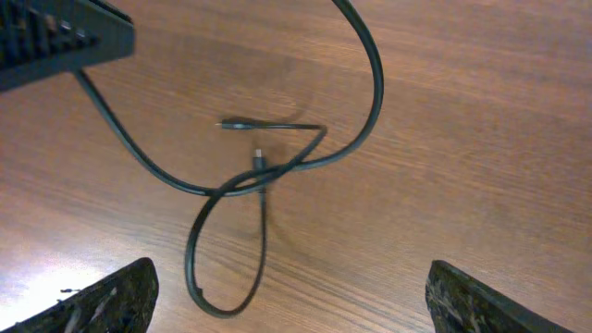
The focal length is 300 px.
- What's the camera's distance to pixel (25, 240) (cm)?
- 39.9 cm
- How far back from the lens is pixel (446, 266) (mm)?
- 85 mm
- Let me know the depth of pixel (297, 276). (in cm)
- 33.5 cm
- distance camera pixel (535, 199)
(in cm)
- 30.8 cm
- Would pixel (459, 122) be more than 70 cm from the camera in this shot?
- No
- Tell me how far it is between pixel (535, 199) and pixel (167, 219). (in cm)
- 41.2 cm
